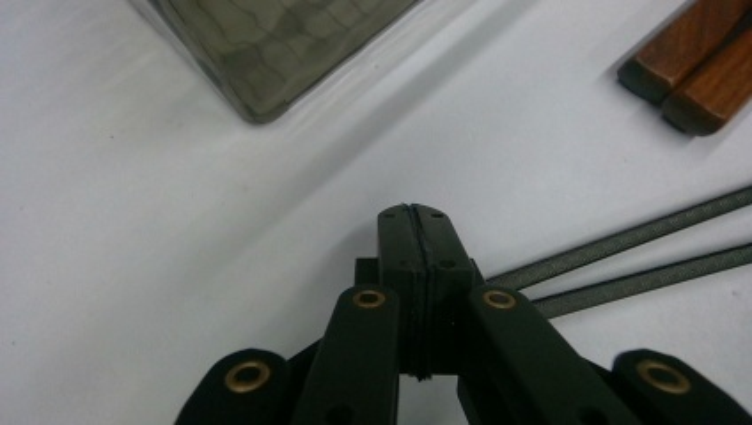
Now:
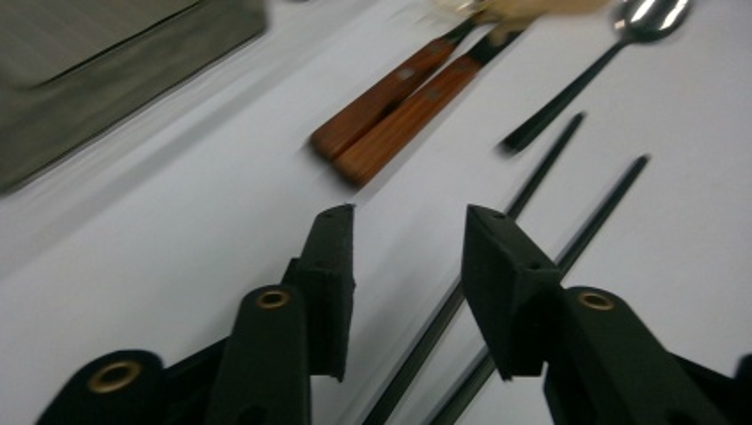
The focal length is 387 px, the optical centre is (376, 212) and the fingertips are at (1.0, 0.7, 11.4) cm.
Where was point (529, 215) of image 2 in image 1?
out of view
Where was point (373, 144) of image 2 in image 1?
[735, 71]
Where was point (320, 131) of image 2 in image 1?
[651, 50]
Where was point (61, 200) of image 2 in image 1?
[320, 132]
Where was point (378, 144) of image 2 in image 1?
[743, 72]
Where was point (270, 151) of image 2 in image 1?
[562, 77]
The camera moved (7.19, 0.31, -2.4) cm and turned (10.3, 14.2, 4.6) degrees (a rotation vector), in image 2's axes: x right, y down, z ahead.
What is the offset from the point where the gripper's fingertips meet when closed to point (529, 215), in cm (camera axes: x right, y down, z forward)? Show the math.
Same point in image 1: out of view, so can't triangulate
Depth by eye ≈ 16.7 cm
Right of the camera = (x - centre x) * depth / focal length = (529 - 376) * 16.7 / 387 = 6.6 cm
Down from the camera = (y - centre y) * depth / focal length = (215 - 212) * 16.7 / 387 = 0.1 cm
Offset = (right, down, depth) - fingertips = (6.6, 0.1, 16.7) - (1.0, 0.7, 11.4) = (5.6, -0.6, 5.3) cm
Between the fingers? no
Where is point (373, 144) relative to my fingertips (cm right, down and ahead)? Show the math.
Same point in image 1: (735, 71)
Lens distortion: small
With the camera's turn undone = (735, 71) rotated by (-10.3, -14.2, -4.6) degrees = (569, 143)
Shift in x = 569 - 373 = 196 px
Pixels from centre = 569 - 376 = 193 px
Depth = (focal length * move right - pixels from centre * move ahead) / shift = (387 * 7.19 - 193 * (-2.4)) / 196 = (2782.53 - (-463.2)) / 196 = 3245.73 / 196 = 16.6 cm
Right of the camera = (x - centre x) * depth / focal length = (373 - 376) * 16.6 / 387 = -0.1 cm
Down from the camera = (y - centre y) * depth / focal length = (144 - 212) * 16.6 / 387 = -2.9 cm
Offset = (right, down, depth) - fingertips = (-0.1, -2.9, 16.6) - (1.0, 0.7, 11.4) = (-1.1, -3.6, 5.2) cm
Between the fingers? no
